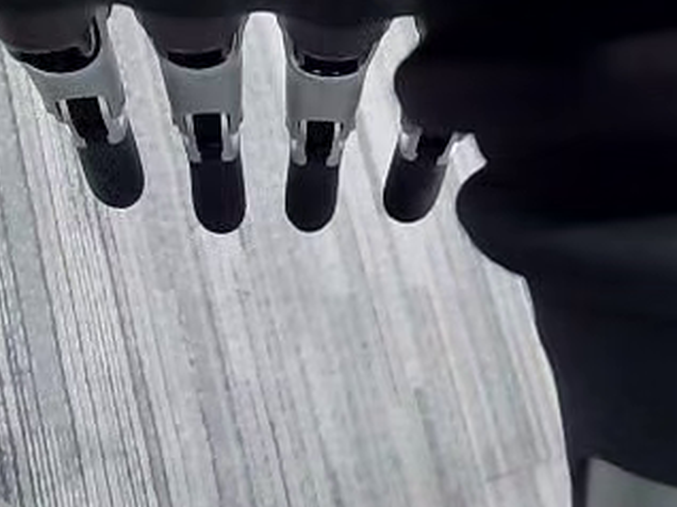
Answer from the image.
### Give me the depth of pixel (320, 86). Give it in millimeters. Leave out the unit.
130

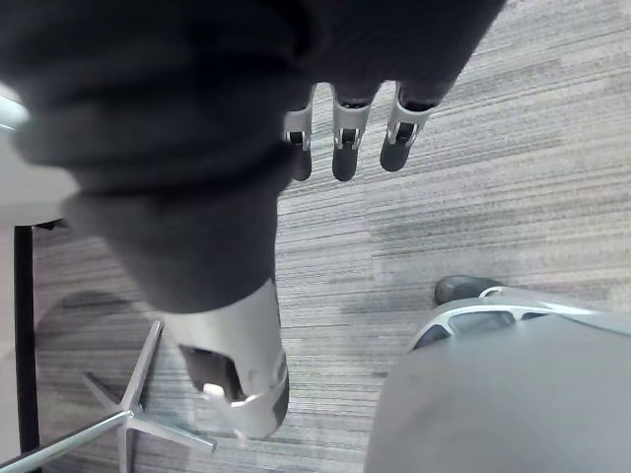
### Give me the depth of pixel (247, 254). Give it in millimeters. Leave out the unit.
63

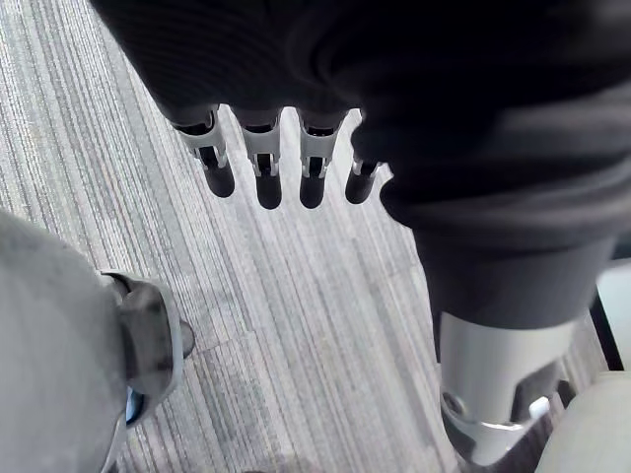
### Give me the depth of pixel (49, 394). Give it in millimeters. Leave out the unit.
152

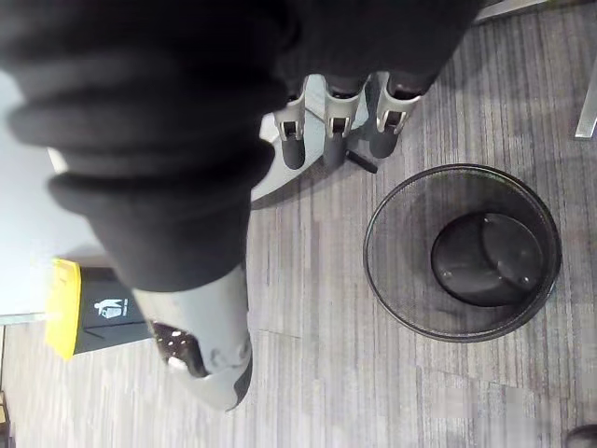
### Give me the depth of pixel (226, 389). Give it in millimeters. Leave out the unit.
90

